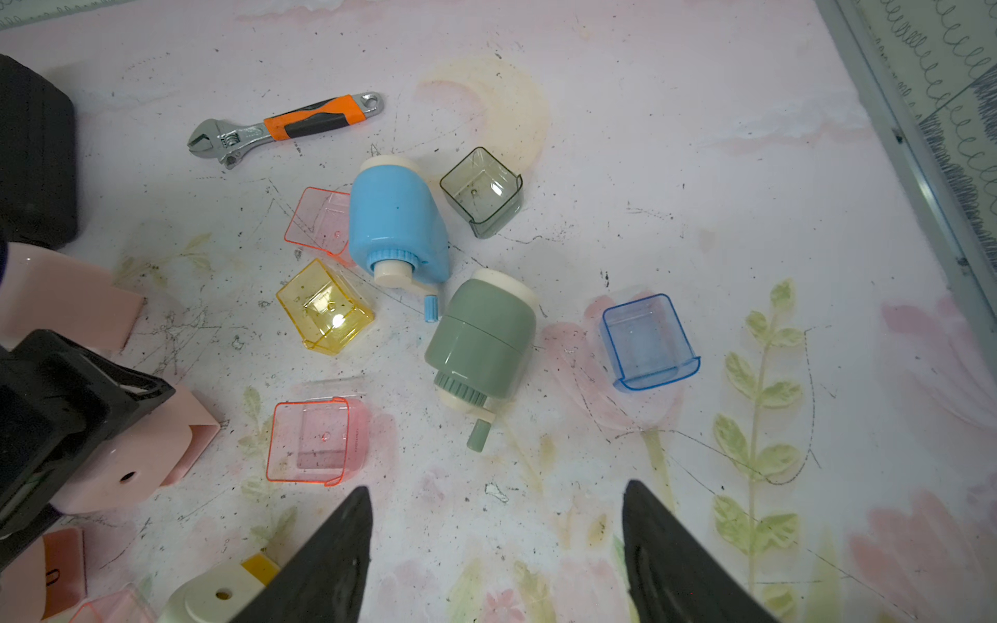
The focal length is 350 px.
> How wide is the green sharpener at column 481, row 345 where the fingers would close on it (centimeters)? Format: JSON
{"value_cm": 6}
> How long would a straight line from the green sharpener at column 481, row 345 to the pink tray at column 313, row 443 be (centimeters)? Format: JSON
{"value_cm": 18}
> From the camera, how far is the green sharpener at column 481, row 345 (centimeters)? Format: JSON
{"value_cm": 20}
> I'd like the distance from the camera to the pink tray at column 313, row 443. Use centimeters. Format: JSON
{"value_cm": 28}
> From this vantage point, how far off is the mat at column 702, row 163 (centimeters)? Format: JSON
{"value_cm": 31}
